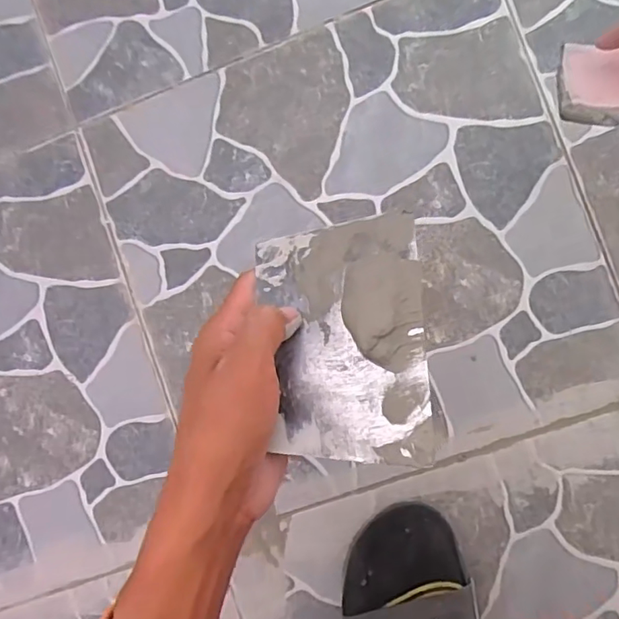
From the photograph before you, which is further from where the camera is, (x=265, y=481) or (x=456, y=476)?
(x=456, y=476)

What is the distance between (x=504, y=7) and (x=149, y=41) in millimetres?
319

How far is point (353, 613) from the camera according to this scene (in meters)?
0.423

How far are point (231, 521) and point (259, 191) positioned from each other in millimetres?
307

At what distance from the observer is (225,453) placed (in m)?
0.244

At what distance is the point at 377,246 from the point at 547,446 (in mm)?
265

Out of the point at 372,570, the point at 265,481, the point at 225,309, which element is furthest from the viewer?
the point at 372,570

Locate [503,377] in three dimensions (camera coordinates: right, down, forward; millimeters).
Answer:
(167, 58, 453)

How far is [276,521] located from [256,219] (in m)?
0.272

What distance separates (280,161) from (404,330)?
10.16 inches

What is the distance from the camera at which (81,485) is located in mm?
489

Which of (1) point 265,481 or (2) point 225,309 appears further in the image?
(2) point 225,309

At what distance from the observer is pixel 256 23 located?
477 millimetres

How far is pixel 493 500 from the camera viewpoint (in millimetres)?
451

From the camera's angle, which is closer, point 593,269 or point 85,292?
point 593,269

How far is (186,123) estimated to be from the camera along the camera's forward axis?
48.4cm

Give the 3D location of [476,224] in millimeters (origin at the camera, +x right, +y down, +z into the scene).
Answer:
(145, -74, 457)

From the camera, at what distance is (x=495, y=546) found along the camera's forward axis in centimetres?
45.1

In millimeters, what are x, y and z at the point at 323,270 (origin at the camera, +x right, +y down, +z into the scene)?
(8, -23, 304)

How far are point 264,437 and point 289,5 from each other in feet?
1.321

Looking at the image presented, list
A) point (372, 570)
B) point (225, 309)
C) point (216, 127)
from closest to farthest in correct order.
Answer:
point (225, 309), point (372, 570), point (216, 127)

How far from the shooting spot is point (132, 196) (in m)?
0.491

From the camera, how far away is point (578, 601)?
44.0 centimetres
